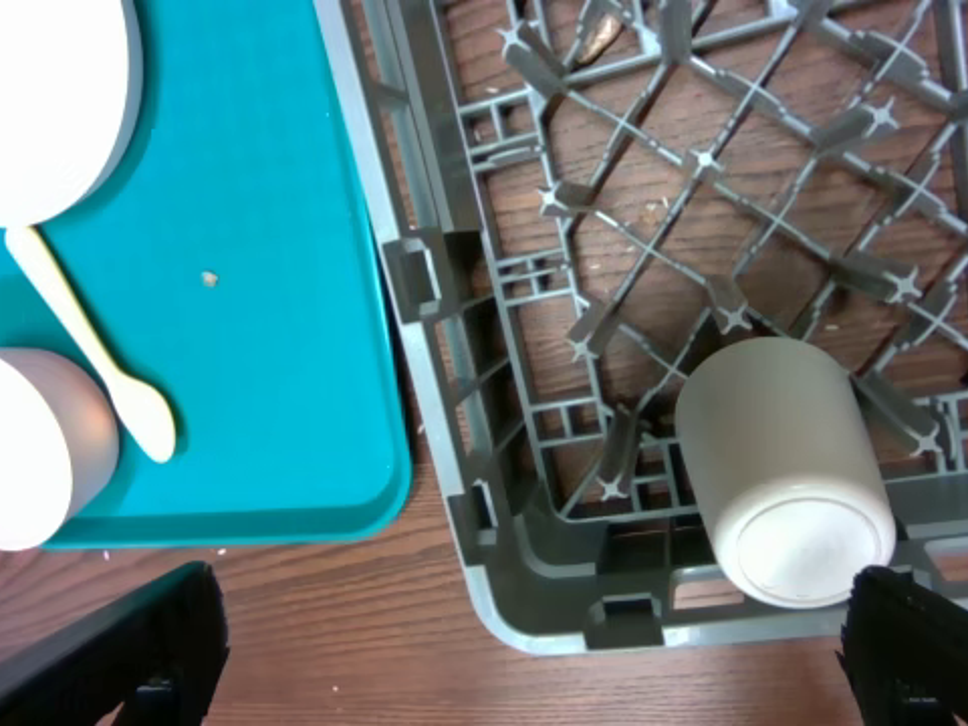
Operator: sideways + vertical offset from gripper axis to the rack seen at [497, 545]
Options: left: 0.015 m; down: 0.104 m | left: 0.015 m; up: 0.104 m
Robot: left: 0.015 m; down: 0.104 m
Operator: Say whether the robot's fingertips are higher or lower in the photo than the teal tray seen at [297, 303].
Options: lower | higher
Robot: lower
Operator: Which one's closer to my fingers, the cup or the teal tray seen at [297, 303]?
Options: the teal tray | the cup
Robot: the cup
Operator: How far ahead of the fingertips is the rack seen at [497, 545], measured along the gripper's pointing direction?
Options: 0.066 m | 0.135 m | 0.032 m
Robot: 0.135 m
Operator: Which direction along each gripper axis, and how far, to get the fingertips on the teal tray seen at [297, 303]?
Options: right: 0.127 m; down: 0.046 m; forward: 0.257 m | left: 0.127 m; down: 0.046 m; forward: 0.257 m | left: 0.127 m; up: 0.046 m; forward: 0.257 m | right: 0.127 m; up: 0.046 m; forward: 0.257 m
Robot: left: 0.127 m; down: 0.046 m; forward: 0.257 m
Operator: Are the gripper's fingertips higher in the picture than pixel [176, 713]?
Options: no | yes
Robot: yes
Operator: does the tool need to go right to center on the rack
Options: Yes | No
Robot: No
